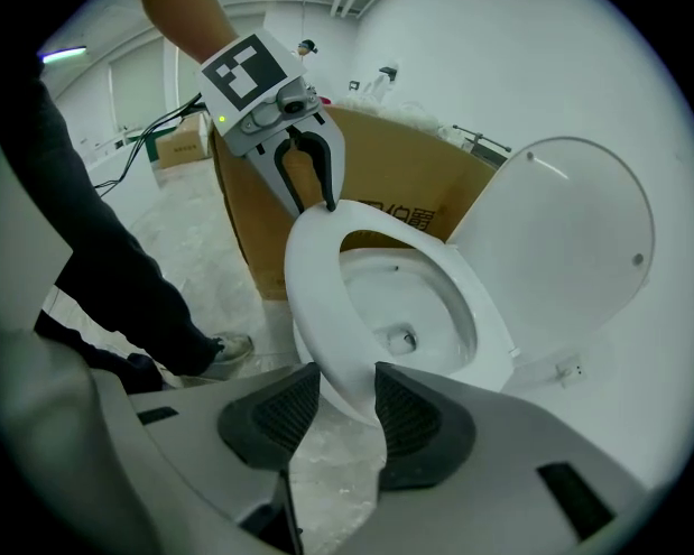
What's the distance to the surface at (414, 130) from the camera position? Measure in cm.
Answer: Approx. 27.2 centimeters.
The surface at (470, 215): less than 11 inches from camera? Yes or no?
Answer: No.
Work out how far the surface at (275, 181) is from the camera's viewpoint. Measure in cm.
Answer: Approx. 14.8 centimeters.
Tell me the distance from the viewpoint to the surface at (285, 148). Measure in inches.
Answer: Approx. 5.8 inches.
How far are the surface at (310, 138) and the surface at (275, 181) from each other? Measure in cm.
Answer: Approx. 6.6 centimeters.
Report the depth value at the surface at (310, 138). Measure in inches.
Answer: Approx. 6.1 inches.
